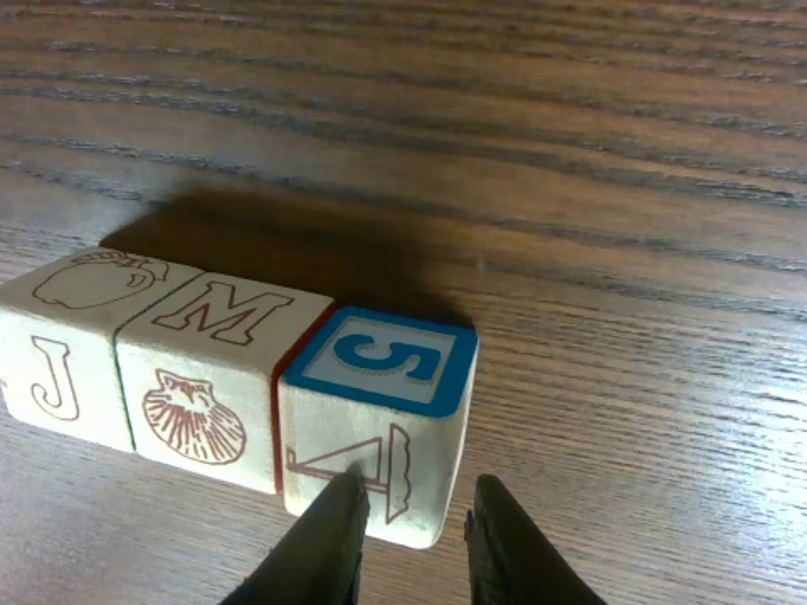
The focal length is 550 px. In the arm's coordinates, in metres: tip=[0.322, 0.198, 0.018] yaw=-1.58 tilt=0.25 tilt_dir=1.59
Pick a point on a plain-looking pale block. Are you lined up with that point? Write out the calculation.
Plain-looking pale block: at (54, 313)
Where the gripper would land: (412, 501)
Gap right in the picture: about -0.068 m
Gap up in the picture: about 0.028 m
Picture right, in the arm's axes = (cos(yaw), sin(yaw)) = (cos(-1.58), sin(-1.58)) = (-0.009, -1.000)
Picture up, in the arm's axes = (-sin(yaw), cos(yaw)) = (1.000, -0.009)
Move = gap right * picture right + gap up * picture up = -0.068 * (-0.009, -1.000) + 0.028 * (1.000, -0.009) = (0.029, 0.068) m
New position = tip + move = (0.322, 0.198) + (0.029, 0.068) = (0.351, 0.266) m
Length of the move = sqrt(0.029^2 + 0.068^2) = 0.074 m
Lined up (within 0.02 m)? 0.074 >= 0.02, so no
